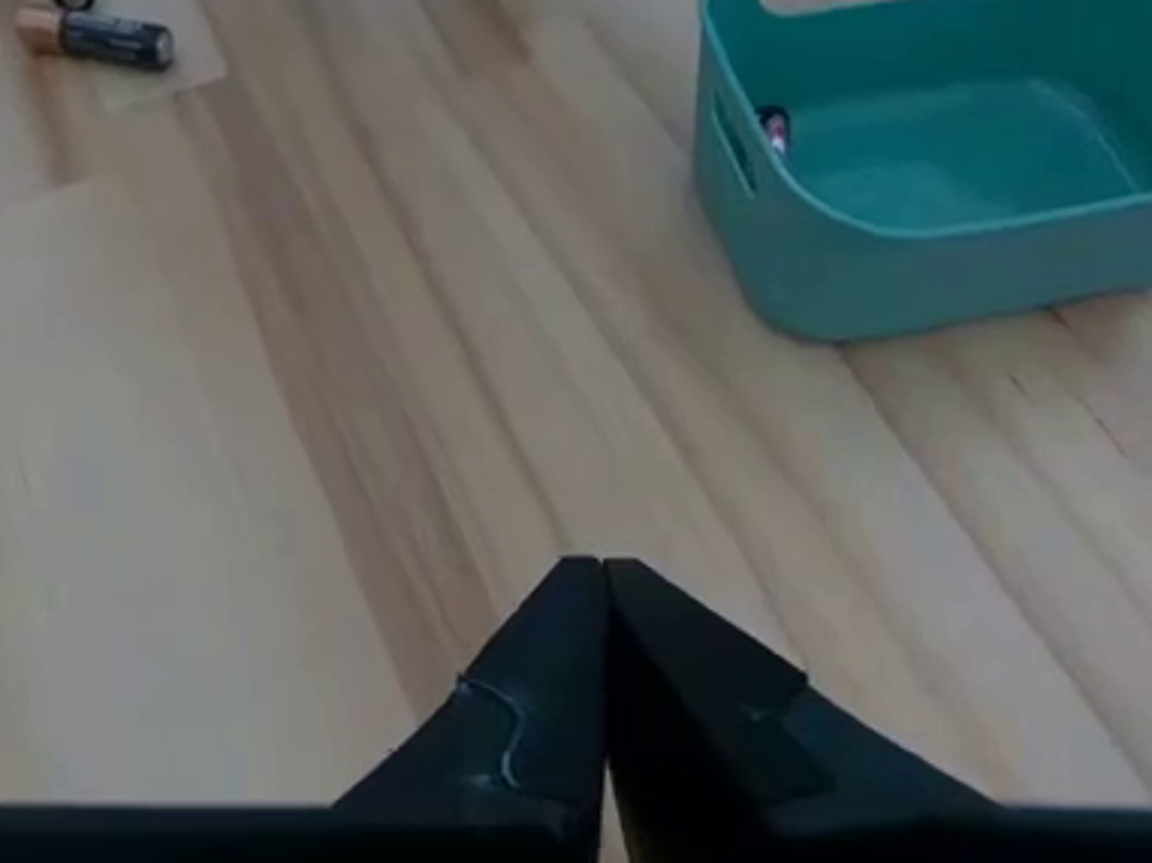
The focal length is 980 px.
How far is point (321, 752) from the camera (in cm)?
21.7
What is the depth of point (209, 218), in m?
0.290
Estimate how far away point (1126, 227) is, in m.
0.234
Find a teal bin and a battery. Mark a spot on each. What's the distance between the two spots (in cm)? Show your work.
Teal bin: pixel (1053, 122), depth ≈ 30.8 cm
Battery: pixel (131, 43), depth ≈ 31.2 cm
Offset in the image plane ≈ 29.4 cm
Depth offset = 31.2 − 30.8 = 0.4 cm
Total distance = √(offset in the image plane² + depth offset²) = √(29.4² + 0.4²) = 29.4 cm
